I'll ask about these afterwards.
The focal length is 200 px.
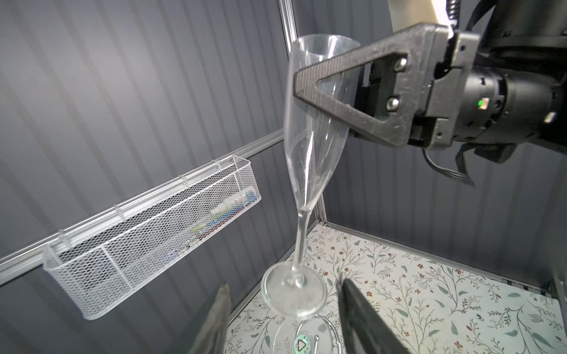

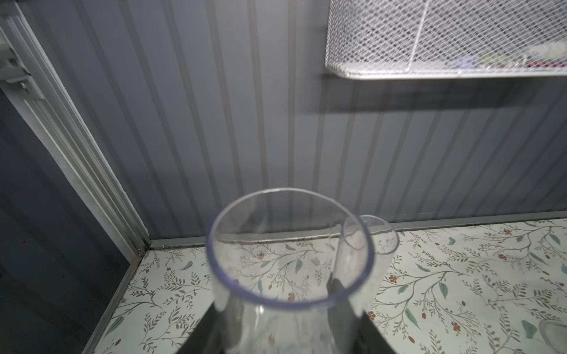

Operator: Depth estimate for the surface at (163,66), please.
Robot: 12.1 in
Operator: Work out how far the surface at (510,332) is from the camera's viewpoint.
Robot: 12.9 in
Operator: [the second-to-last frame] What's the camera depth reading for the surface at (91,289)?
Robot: 12.7 in
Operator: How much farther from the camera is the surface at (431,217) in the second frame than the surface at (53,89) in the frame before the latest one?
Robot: 7.8 in
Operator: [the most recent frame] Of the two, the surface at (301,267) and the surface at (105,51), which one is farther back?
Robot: the surface at (105,51)
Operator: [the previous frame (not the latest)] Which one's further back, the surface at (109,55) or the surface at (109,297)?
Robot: the surface at (109,55)
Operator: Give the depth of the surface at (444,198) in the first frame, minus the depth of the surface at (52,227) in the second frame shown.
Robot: 11.9 in
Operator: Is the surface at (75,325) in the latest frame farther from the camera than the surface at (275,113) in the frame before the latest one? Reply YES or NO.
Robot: NO
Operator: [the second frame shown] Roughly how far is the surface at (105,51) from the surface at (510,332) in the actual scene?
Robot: 30.0 in
